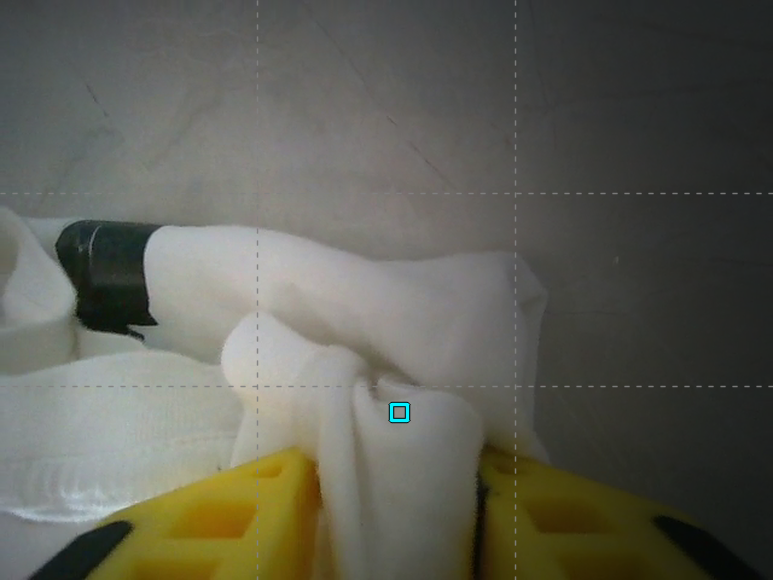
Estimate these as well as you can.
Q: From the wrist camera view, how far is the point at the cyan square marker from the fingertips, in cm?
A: Approx. 2.6 centimeters.
